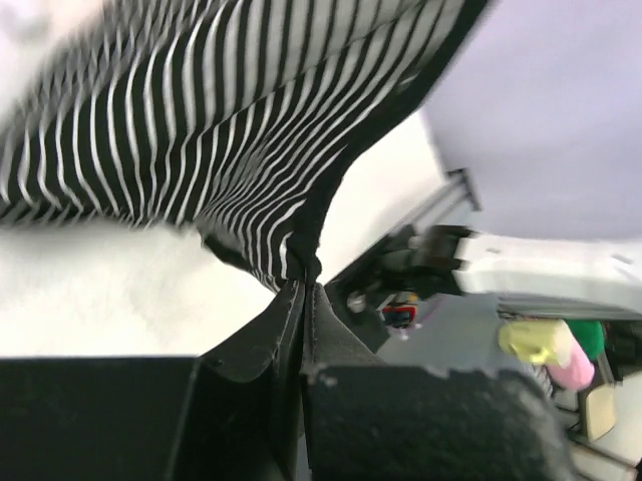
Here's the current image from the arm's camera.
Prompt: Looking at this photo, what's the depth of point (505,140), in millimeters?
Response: 686 mm

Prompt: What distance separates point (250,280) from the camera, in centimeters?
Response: 46.5 cm

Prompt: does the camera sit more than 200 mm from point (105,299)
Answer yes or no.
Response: Yes

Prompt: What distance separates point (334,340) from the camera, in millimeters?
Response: 88 mm

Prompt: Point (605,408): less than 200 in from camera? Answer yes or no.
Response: Yes

